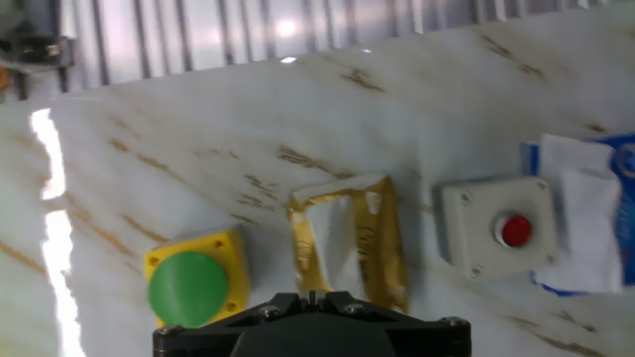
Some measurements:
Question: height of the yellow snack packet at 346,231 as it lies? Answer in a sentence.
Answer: It stands 3.7 in high.

